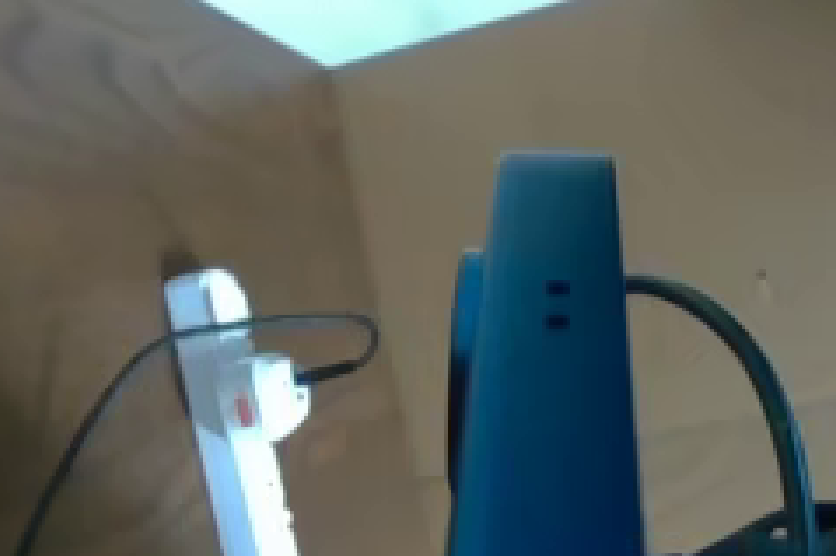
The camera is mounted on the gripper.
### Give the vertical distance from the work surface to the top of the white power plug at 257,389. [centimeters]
5.9 centimetres

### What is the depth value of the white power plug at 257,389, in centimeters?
65.7 centimetres

